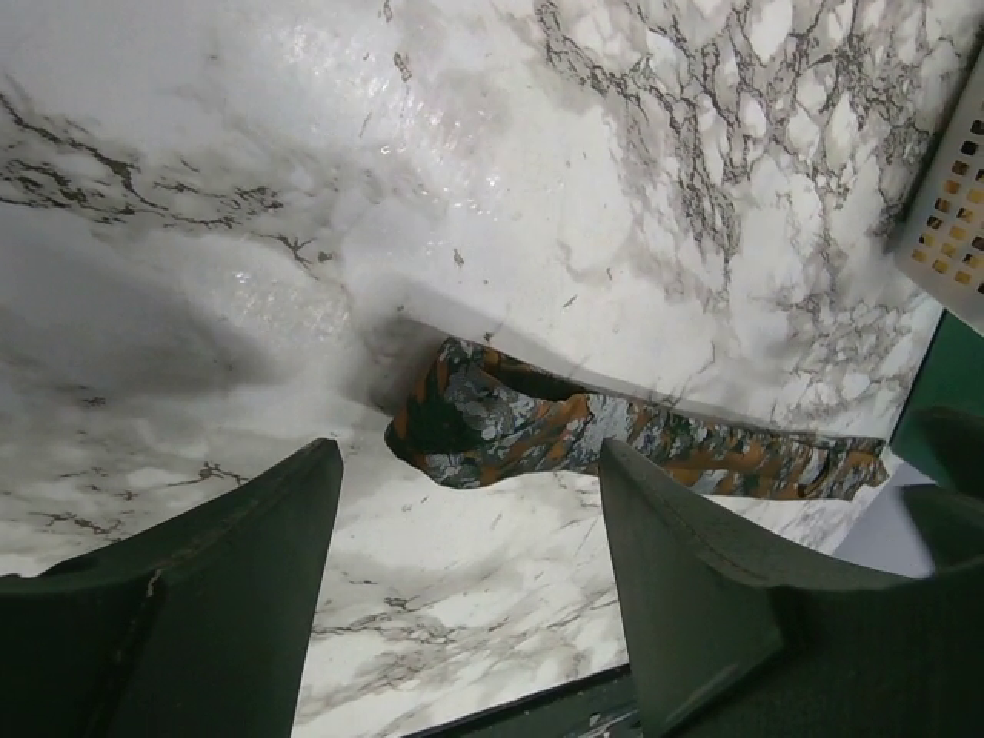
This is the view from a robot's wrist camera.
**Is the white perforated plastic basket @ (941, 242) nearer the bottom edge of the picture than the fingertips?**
no

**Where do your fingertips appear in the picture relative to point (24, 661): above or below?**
above

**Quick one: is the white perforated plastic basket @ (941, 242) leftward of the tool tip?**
no

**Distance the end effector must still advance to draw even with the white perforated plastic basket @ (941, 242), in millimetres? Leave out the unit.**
194

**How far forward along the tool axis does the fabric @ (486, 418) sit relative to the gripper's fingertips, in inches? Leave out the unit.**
0.7

